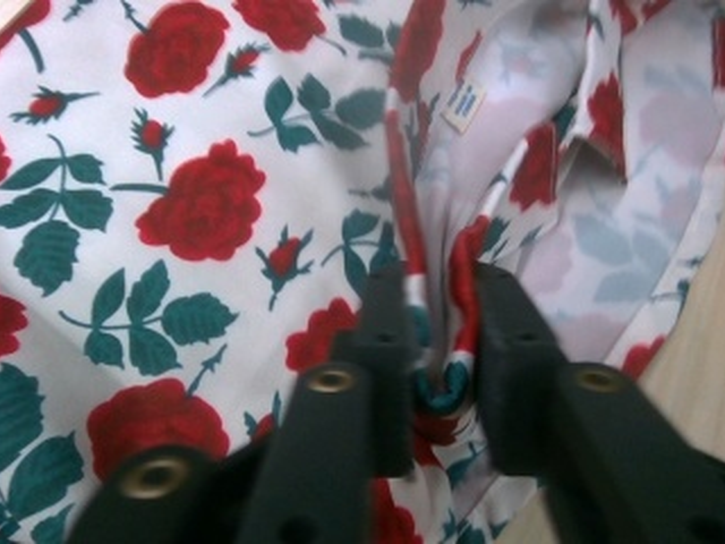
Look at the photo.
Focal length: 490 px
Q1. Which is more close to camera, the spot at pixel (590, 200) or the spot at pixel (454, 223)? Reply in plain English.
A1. The spot at pixel (454, 223) is closer to the camera.

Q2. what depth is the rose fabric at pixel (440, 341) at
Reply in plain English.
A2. Roughly 3.7 inches.

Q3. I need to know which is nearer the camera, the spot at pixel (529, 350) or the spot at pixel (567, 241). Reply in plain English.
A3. The spot at pixel (529, 350).

